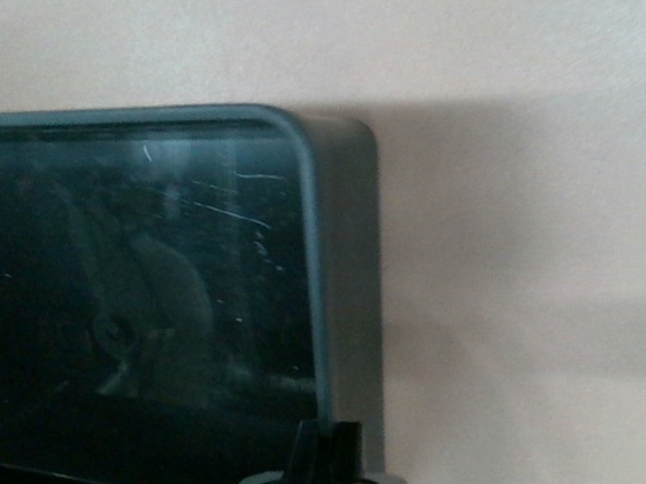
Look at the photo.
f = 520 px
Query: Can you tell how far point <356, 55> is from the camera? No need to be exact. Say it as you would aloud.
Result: Twenty-one centimetres
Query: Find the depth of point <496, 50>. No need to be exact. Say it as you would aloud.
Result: Nineteen centimetres
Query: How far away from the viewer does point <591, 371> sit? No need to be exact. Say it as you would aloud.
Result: Twenty-one centimetres
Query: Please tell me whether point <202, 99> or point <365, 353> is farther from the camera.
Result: Point <202, 99>
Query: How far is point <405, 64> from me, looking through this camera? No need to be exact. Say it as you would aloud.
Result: Twenty centimetres
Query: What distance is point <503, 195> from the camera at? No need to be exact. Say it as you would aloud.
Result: Twenty centimetres
